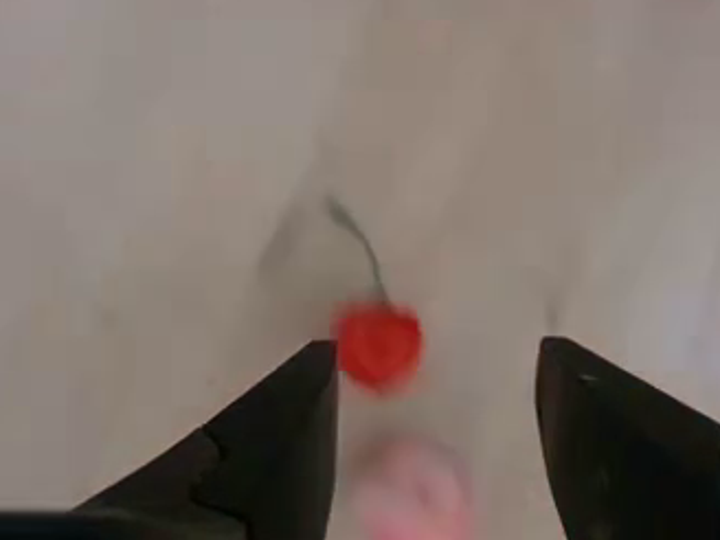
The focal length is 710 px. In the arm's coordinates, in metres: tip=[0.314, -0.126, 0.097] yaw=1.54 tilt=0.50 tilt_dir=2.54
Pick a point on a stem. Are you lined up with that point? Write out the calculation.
Stem: at (367, 246)
Spot straight below the gripper: (290, 333)
Error right in the picture: about 0.023 m
Error up in the picture: about 0.026 m
Picture right, in the arm's axes = (cos(yaw), sin(yaw)) = (cos(1.54), sin(1.54)) = (0.031, 1.000)
Picture up, in the arm's axes = (-sin(yaw), cos(yaw)) = (-1.000, 0.031)
Move = error right * picture right + error up * picture up = 0.023 * (0.031, 1.000) + 0.026 * (-1.000, 0.031) = (-0.025, 0.024) m
Goal = tip + move = (0.314, -0.126) + (-0.025, 0.024) = (0.289, -0.102) m
Distance to move = sqrt((-0.025)^2 + 0.024^2) = 0.035 m
Lined up (within 0.02 m)? 0.035 >= 0.02, so no
